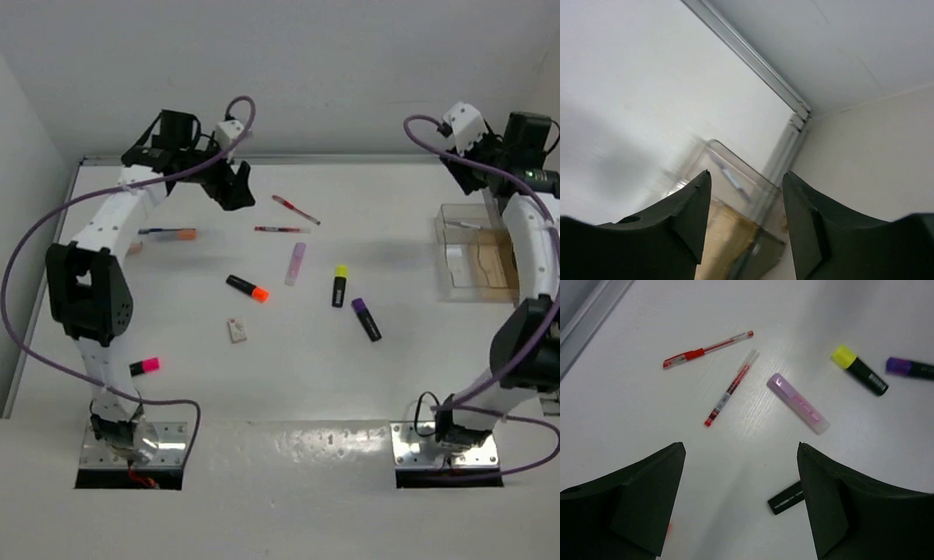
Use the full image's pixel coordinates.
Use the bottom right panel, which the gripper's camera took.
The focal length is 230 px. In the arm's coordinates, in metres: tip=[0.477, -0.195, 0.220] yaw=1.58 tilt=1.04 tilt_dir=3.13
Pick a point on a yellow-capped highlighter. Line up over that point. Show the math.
Yellow-capped highlighter: pixel (860, 370)
Going straight down, the gripper lands at: (739, 454)
Offset right in the picture: about 0.193 m
Offset up in the picture: about 0.132 m
Picture right, in the arm's axes = (cos(yaw), sin(yaw)) = (cos(1.58), sin(1.58)) = (-0.009, 1.000)
Picture up, in the arm's axes = (-sin(yaw), cos(yaw)) = (-1.000, -0.009)
Move = offset right * picture right + offset up * picture up = 0.193 * (-0.009, 1.000) + 0.132 * (-1.000, -0.009) = (-0.134, 0.192) m
Target = tip + move = (0.477, -0.195) + (-0.134, 0.192) = (0.343, -0.003) m
Length of the move = sqrt((-0.134)^2 + 0.192^2) = 0.234 m
Already lined up (within 0.02 m)? 0.234 >= 0.02, so no
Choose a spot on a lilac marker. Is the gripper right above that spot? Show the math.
Lilac marker: pixel (798, 403)
Going straight down, the gripper lands at: (739, 454)
Offset right in the picture: about 0.091 m
Offset up in the picture: about 0.077 m
Picture right, in the arm's axes = (cos(yaw), sin(yaw)) = (cos(1.58), sin(1.58)) = (-0.009, 1.000)
Picture up, in the arm's axes = (-sin(yaw), cos(yaw)) = (-1.000, -0.009)
Move = offset right * picture right + offset up * picture up = 0.091 * (-0.009, 1.000) + 0.077 * (-1.000, -0.009) = (-0.078, 0.090) m
Target = tip + move = (0.477, -0.195) + (-0.078, 0.090) = (0.399, -0.105) m
Length of the move = sqrt((-0.078)^2 + 0.090^2) = 0.119 m
Lined up (within 0.02 m)? 0.119 >= 0.02, so no
